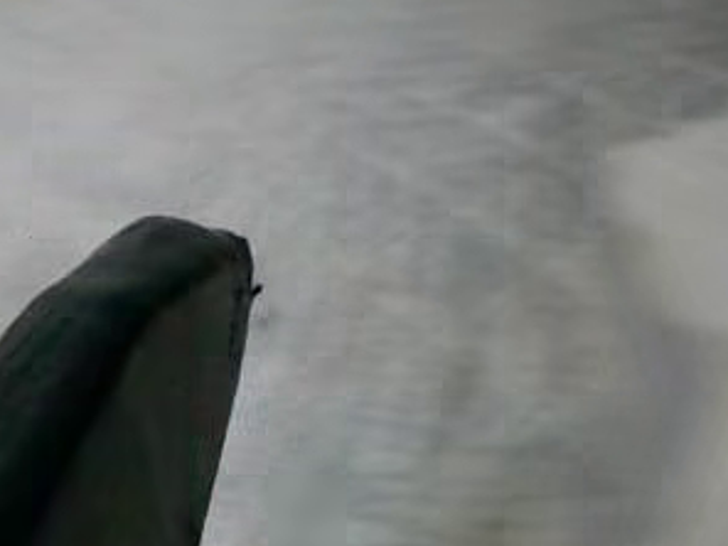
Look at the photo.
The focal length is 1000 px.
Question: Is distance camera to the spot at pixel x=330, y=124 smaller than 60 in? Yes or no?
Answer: yes

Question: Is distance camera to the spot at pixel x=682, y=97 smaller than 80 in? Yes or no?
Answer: yes

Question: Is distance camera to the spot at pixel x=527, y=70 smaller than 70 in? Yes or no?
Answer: yes

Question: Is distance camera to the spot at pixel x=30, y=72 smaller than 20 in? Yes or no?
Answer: no

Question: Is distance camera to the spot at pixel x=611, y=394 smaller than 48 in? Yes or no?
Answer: yes

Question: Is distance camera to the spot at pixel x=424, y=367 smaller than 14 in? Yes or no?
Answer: no

